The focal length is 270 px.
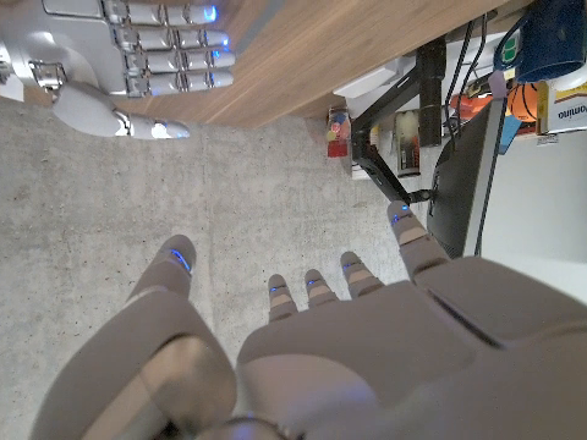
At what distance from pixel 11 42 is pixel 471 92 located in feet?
3.167

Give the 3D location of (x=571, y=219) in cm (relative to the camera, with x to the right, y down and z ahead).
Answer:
(151.8, 0.3, 164.4)

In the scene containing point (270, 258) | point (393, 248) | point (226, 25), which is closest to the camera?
point (226, 25)

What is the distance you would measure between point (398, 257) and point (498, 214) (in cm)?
98.6

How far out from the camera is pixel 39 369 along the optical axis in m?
0.546

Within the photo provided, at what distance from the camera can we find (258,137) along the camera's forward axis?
905mm

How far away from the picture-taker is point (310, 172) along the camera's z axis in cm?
104.7

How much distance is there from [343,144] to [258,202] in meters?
0.361

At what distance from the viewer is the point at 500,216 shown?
192.1 cm

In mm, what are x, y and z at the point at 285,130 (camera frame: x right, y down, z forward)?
(-33, -290, 974)

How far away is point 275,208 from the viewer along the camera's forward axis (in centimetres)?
94.9

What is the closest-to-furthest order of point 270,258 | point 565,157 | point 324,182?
point 270,258 < point 324,182 < point 565,157

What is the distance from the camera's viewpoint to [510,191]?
187.0 cm

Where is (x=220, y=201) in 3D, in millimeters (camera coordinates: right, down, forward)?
(-228, -53, 822)

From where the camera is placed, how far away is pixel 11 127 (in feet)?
1.731

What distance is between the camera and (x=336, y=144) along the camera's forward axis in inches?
39.44

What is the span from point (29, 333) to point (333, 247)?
0.957 meters

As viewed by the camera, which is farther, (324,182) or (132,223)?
(324,182)

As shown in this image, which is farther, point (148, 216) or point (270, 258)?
point (270, 258)

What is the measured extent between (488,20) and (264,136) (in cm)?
59.5

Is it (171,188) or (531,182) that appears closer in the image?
(171,188)

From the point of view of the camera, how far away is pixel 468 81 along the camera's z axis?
0.768 metres

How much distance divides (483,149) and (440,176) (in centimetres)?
27.6
